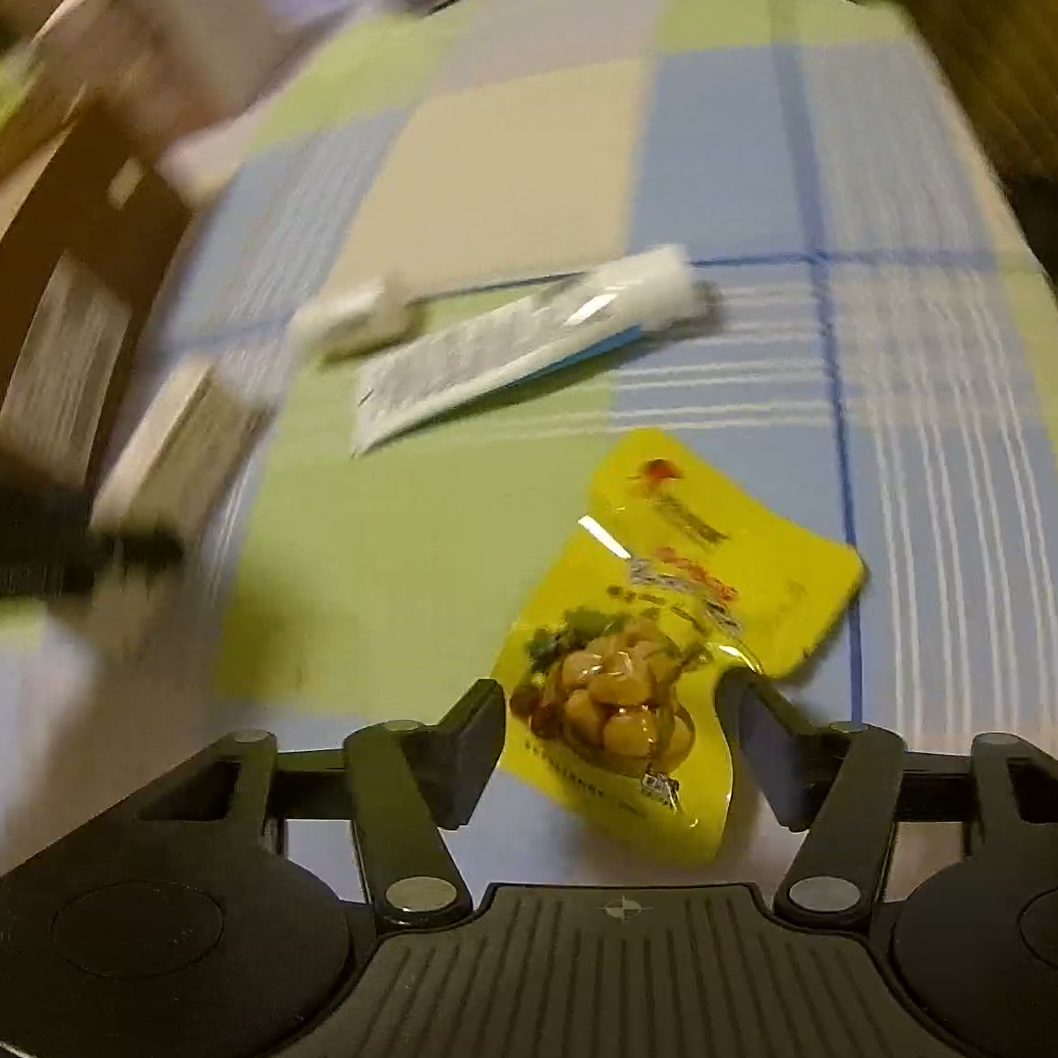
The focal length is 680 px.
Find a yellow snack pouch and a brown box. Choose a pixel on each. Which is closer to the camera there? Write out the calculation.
Yellow snack pouch: at (676, 582), depth ~ 18.6 cm
Brown box: at (73, 308), depth ~ 25.6 cm
Compare the depths: 18.6 < 25.6
Closer to the camera: yellow snack pouch
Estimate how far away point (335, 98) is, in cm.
36.8
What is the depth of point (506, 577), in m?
0.211
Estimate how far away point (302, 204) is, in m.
0.321
